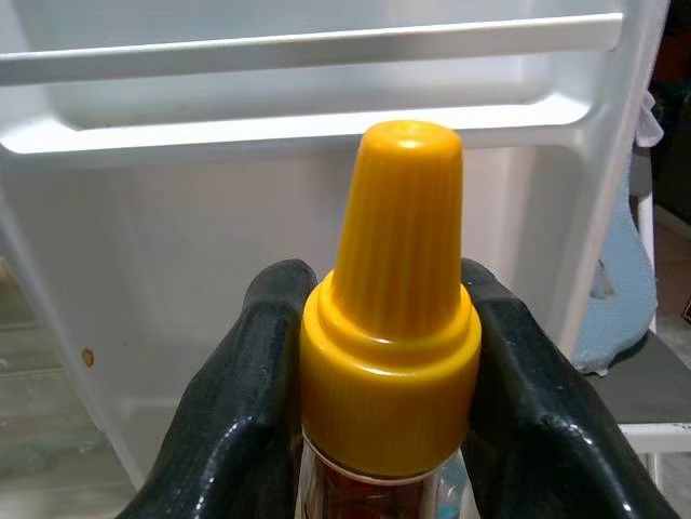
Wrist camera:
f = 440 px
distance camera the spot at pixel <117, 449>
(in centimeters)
39.2 cm.
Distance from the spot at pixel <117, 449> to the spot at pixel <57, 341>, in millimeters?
129 mm.
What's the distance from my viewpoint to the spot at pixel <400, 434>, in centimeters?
6.4 cm.
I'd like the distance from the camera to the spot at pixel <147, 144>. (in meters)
0.253 m.
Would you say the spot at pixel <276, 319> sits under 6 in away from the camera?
Yes.
